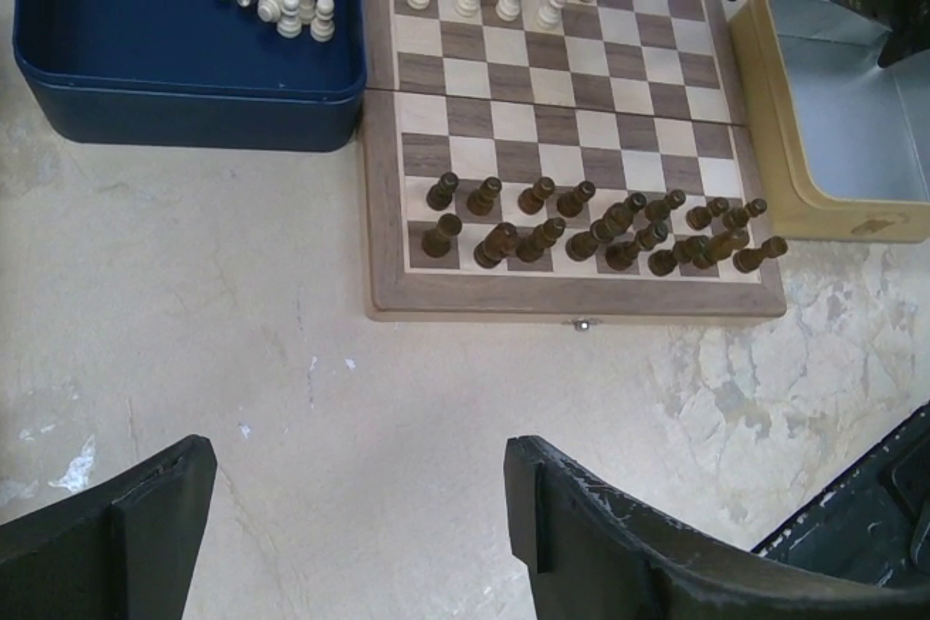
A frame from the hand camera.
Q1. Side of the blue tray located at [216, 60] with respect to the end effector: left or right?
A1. Left

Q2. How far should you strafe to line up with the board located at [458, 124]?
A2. 46mm to the right

